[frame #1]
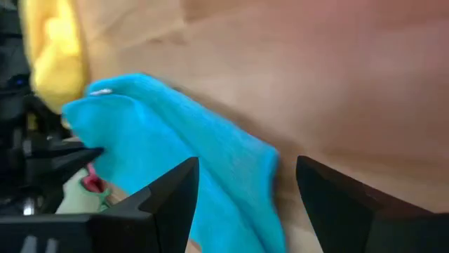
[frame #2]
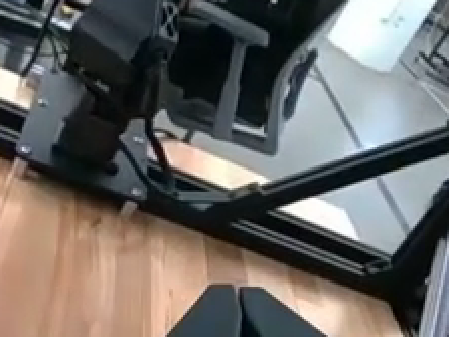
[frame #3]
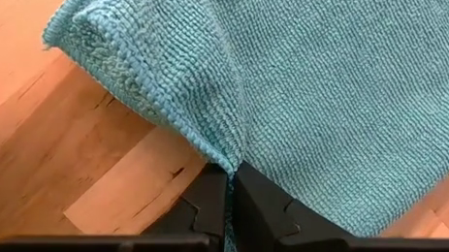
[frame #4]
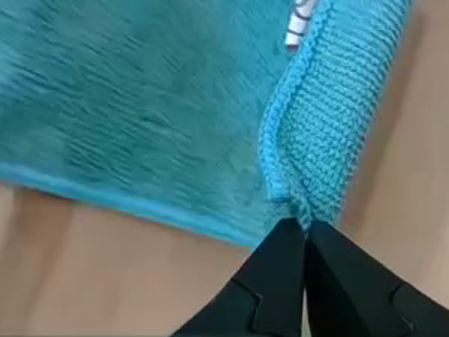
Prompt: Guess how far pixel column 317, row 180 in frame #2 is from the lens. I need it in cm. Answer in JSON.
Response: {"value_cm": 62.2}

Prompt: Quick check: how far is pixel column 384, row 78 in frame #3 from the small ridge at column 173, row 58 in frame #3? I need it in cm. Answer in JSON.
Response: {"value_cm": 9.5}

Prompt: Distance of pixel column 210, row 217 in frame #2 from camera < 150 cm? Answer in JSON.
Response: {"value": true}

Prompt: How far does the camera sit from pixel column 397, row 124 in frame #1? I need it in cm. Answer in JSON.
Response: {"value_cm": 9.2}

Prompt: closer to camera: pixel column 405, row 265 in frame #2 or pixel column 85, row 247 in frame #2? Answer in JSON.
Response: {"value": "pixel column 85, row 247 in frame #2"}

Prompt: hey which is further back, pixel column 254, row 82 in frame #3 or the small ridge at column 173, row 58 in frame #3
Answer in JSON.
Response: {"value": "pixel column 254, row 82 in frame #3"}

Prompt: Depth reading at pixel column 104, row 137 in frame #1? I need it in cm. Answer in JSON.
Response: {"value_cm": 25.6}

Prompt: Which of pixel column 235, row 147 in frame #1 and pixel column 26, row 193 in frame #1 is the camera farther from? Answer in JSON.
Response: {"value": "pixel column 26, row 193 in frame #1"}

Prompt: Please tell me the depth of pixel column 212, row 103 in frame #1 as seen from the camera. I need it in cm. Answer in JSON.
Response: {"value_cm": 16.5}

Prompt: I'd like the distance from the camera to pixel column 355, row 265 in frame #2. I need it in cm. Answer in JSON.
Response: {"value_cm": 69.5}

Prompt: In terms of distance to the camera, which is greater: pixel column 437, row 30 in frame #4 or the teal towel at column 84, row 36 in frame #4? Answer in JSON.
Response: {"value": "pixel column 437, row 30 in frame #4"}

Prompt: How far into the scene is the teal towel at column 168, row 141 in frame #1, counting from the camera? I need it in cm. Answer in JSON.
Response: {"value_cm": 20.6}

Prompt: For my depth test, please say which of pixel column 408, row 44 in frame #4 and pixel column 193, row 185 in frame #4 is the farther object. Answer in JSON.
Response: {"value": "pixel column 408, row 44 in frame #4"}

